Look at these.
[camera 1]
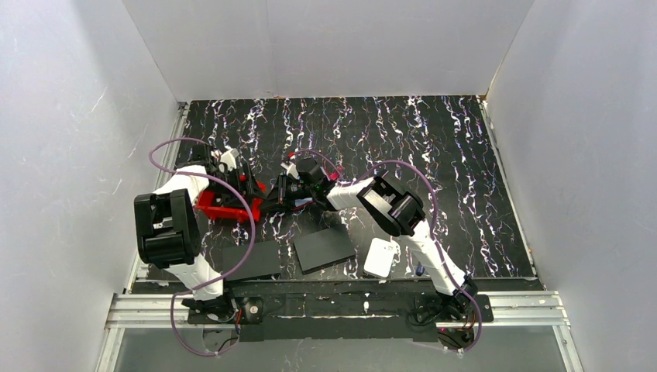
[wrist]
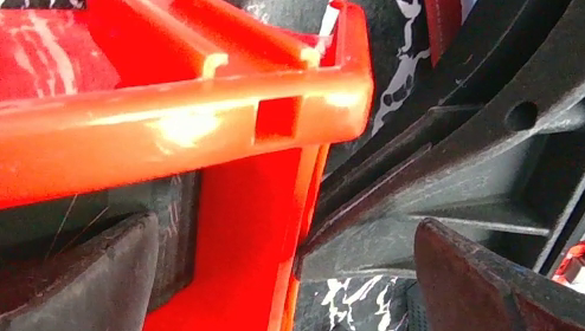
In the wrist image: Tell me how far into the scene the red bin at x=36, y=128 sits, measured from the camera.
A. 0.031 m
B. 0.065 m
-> B
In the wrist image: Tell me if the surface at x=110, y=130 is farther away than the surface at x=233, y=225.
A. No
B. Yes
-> A
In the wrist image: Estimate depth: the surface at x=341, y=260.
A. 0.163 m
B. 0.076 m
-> A
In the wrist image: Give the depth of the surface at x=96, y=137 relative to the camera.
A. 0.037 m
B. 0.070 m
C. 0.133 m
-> B
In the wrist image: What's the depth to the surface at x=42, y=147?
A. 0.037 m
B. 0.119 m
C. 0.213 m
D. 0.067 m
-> D
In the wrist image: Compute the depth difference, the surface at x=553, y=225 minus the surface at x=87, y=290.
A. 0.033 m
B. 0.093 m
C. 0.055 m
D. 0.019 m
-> C
